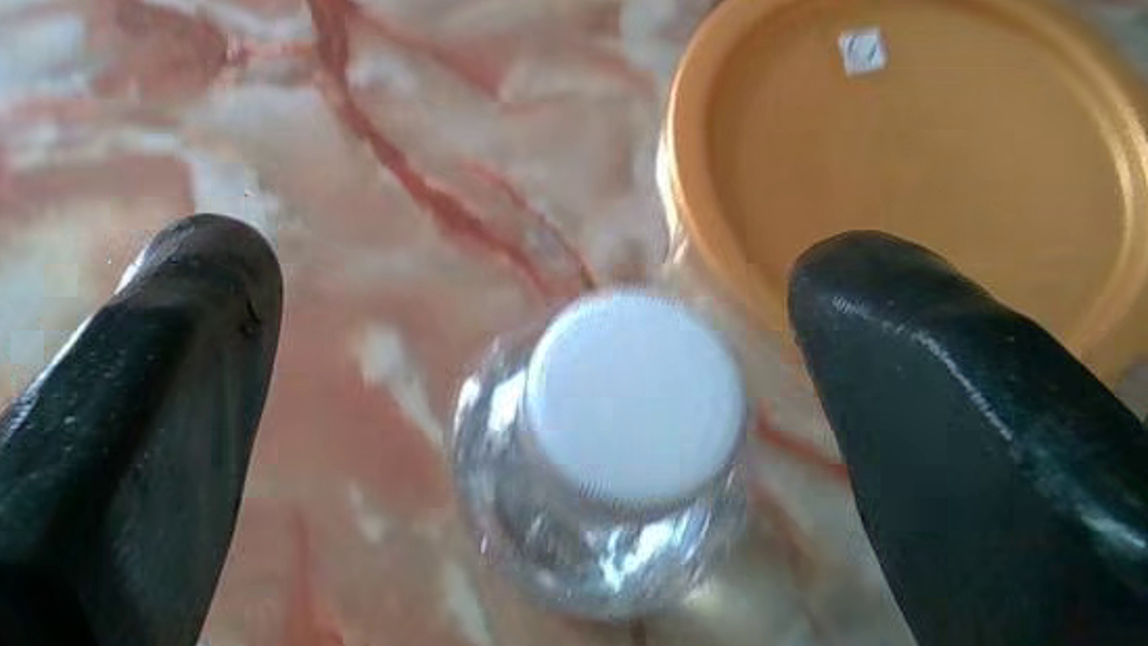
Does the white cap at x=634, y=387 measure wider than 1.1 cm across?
Yes
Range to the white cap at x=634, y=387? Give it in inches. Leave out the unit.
3.9
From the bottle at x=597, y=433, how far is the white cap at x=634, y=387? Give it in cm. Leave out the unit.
0.7
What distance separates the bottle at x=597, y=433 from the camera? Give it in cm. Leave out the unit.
9.7
